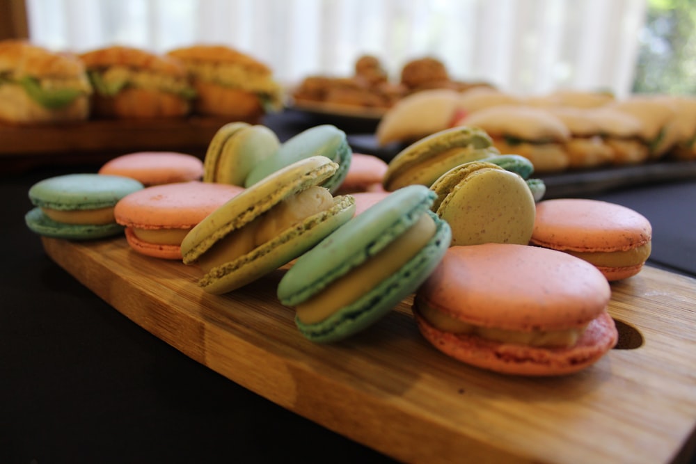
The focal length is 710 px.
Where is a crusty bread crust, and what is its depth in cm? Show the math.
Position in the image: (133, 60)
Endpoints: (80, 55), (184, 67)
Size in the image = √((184 − 80)² + (67 − 55)²) = 105 px
Real size ≈ 6.3 cm
Depth = focal length × real size ÷ size in the image = 710 × 6.3 ÷ 105 = 42.6 cm
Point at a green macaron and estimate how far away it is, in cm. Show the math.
Position in the image: (366, 266)
Endpoints: (296, 321), (434, 197)
Size in the image = √((434 − 296)² + (321 − 197)²) = 186 px
Real size ≈ 4.5 cm
Depth = focal length × real size ÷ size in the image = 710 × 4.5 ÷ 186 = 17.2 cm
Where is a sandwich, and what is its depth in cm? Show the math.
Position in the image: (137, 83)
Endpoints: (87, 72), (193, 97)
Size in the image = √((193 − 87)² + (97 − 72)²) = 109 px
Real size ≈ 6.6 cm
Depth = focal length × real size ÷ size in the image = 710 × 6.6 ÷ 109 = 43.0 cm
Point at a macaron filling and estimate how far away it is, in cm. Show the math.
Position in the image: (500, 333)
Endpoints: (417, 311), (576, 341)
Size in the image = √((576 − 417)² + (341 − 311)²) = 162 px
Real size ≈ 4.0 cm
Depth = focal length × real size ÷ size in the image = 710 × 4.0 ÷ 162 = 17.5 cm
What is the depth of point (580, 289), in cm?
17.5
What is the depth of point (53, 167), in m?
0.398
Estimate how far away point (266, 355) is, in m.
0.179
